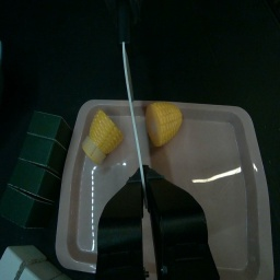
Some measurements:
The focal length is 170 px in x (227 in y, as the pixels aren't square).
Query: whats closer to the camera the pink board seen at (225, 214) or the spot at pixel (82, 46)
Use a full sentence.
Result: From the camera's viewpoint, the closer of the pink board seen at (225, 214) and the spot at pixel (82, 46) is the pink board seen at (225, 214).
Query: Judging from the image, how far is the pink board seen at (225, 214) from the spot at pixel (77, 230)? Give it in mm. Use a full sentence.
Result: Measured in 3D, the distance from the pink board seen at (225, 214) to the spot at pixel (77, 230) is 166mm.
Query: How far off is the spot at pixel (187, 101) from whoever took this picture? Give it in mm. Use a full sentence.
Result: From the viewpoint of this photo, the spot at pixel (187, 101) is 231mm away.
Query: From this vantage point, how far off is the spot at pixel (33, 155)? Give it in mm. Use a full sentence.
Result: In camera coordinates, the spot at pixel (33, 155) has a depth of 187mm.
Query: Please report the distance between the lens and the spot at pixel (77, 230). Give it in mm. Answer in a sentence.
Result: The camera's distance to the spot at pixel (77, 230) comes out to 192mm.
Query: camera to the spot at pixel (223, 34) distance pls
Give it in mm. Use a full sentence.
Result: The distance from the camera to the spot at pixel (223, 34) is 259mm.
